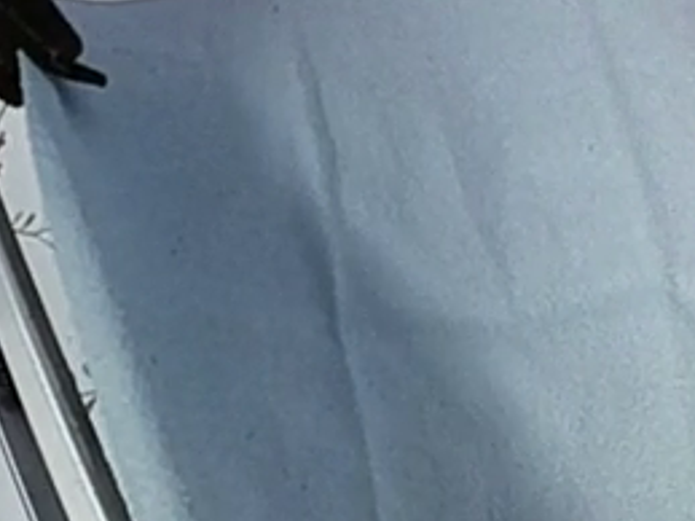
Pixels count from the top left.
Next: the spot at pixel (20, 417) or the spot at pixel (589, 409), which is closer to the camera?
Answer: spot at pixel (589, 409)
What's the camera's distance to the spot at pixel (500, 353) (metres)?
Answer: 0.133
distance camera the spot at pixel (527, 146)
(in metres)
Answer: 0.140
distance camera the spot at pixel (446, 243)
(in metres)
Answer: 0.140
